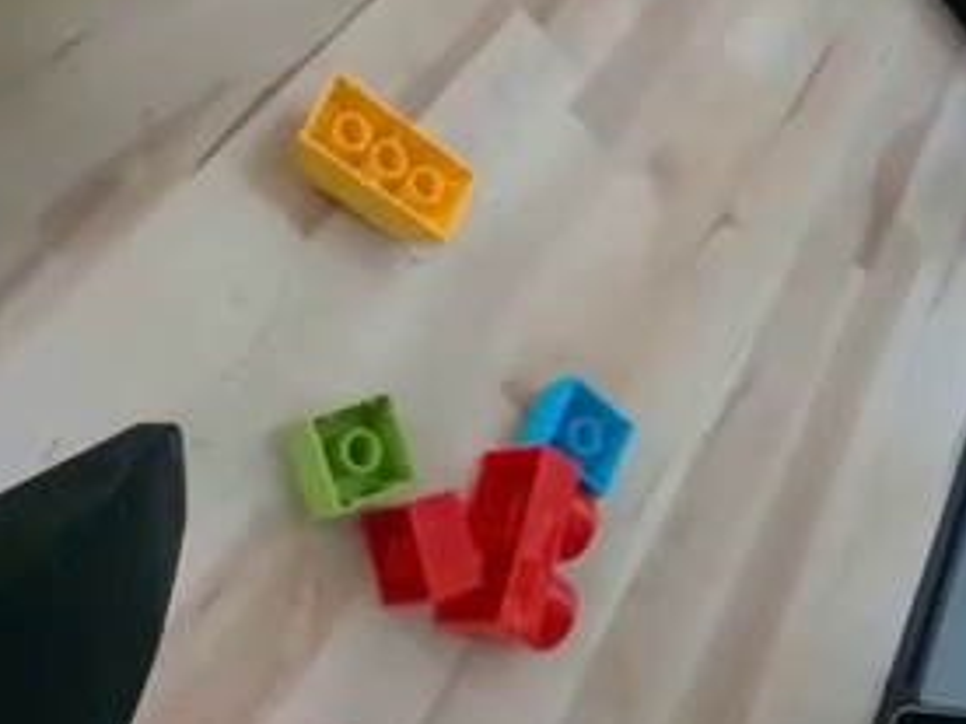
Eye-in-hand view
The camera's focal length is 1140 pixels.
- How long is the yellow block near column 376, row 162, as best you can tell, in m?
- About 0.06 m, I think.
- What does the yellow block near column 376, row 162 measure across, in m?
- I'd estimate 0.04 m.
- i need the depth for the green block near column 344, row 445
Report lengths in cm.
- Looks like 35 cm.
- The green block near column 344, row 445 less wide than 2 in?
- Yes
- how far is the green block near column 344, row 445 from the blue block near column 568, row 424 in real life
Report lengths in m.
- 0.09 m
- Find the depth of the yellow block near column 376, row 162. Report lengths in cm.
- Around 39 cm.
